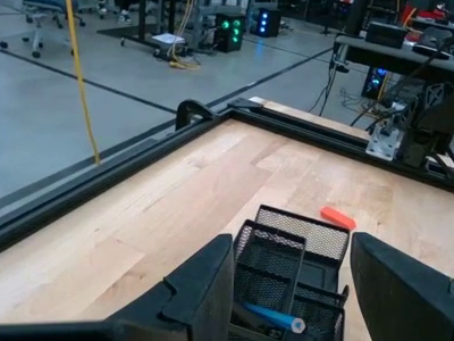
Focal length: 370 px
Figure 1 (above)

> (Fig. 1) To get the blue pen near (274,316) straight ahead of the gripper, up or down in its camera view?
Down.
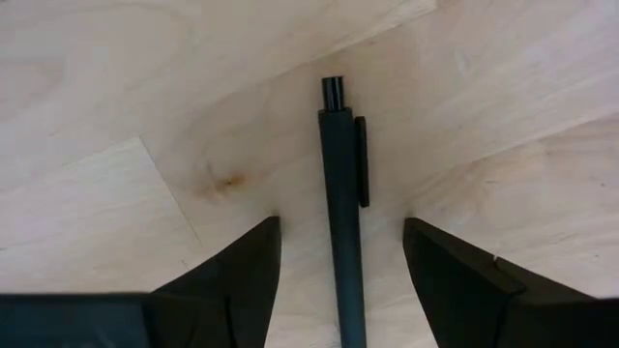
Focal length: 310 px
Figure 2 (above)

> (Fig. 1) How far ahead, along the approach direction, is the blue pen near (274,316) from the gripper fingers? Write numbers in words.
Eight centimetres.
